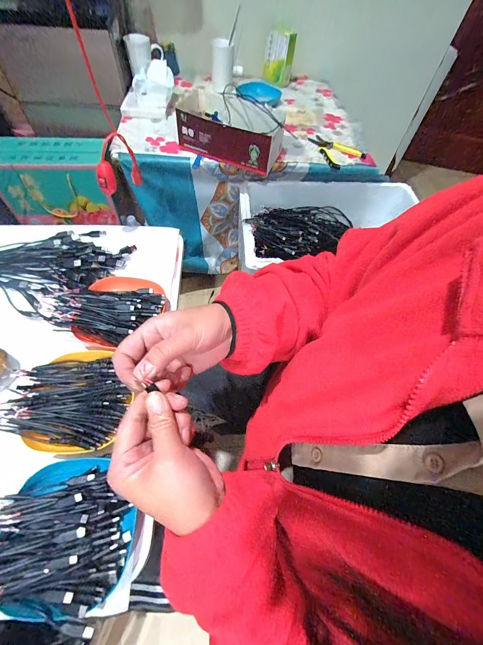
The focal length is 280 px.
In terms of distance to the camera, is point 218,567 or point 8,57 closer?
point 218,567

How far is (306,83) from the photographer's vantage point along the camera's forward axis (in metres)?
1.008

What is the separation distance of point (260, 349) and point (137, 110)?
2.777ft

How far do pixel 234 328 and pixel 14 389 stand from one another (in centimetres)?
31.2

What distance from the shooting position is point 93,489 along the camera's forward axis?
324 millimetres

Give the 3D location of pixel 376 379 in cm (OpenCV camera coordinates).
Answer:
(10.2, 4.3, 20.8)

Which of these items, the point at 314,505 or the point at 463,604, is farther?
the point at 314,505

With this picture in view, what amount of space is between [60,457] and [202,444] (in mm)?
546

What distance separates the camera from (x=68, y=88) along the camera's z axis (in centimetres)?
78.2

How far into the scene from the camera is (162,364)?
238 millimetres

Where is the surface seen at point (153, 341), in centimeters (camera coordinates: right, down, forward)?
(-8.6, 1.9, 26.9)

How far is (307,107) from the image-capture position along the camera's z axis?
897 millimetres

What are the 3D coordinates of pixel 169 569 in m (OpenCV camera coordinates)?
(-0.054, 0.186, 0.207)

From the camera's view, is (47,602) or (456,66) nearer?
(47,602)

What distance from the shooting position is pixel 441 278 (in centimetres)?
20.4

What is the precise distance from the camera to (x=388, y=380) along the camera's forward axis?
0.197 meters

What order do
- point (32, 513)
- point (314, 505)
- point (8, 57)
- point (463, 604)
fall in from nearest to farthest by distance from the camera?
1. point (463, 604)
2. point (314, 505)
3. point (32, 513)
4. point (8, 57)

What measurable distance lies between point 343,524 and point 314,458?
0.053m

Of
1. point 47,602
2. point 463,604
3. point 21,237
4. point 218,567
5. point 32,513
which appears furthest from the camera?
point 21,237

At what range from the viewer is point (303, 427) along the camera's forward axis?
244 millimetres

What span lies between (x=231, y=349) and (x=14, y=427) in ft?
0.970

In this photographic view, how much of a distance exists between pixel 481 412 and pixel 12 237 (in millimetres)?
760

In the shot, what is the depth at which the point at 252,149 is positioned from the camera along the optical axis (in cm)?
65.9
